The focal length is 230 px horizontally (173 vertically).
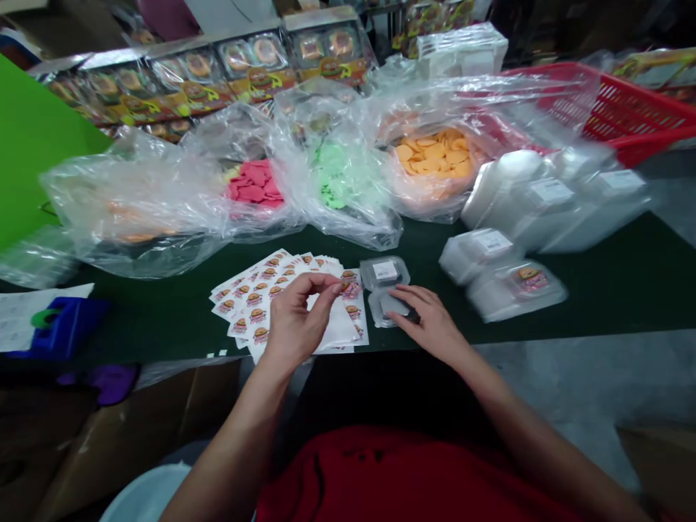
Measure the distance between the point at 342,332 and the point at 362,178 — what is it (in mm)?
420

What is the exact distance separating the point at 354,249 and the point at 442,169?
1.143 ft

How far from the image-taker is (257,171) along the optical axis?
2.167 feet

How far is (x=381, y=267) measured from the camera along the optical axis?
1.423 feet

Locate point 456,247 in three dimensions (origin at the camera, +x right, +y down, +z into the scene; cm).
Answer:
(17.9, -2.9, 37.1)

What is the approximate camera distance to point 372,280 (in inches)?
17.27

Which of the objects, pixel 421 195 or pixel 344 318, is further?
pixel 421 195

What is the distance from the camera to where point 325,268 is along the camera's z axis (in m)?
0.503

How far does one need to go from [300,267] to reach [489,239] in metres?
0.373

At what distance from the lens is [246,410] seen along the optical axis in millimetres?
238

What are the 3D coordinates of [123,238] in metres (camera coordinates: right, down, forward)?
(-0.573, -0.075, 0.627)

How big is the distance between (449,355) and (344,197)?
41.3 cm

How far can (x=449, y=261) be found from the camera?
0.397 metres

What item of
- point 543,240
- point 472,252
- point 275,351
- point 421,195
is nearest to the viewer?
point 275,351

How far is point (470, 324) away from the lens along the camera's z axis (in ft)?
3.389

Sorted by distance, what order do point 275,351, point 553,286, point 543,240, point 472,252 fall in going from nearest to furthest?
1. point 275,351
2. point 553,286
3. point 472,252
4. point 543,240

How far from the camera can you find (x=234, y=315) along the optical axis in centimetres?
47.8

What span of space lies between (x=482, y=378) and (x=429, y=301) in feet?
0.467

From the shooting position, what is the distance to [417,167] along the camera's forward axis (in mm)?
594

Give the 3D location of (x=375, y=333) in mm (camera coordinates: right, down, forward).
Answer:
(51, 172, 410)

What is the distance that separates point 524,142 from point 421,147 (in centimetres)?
29.8

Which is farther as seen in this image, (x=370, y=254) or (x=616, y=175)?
(x=370, y=254)

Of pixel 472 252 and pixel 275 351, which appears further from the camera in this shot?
pixel 472 252
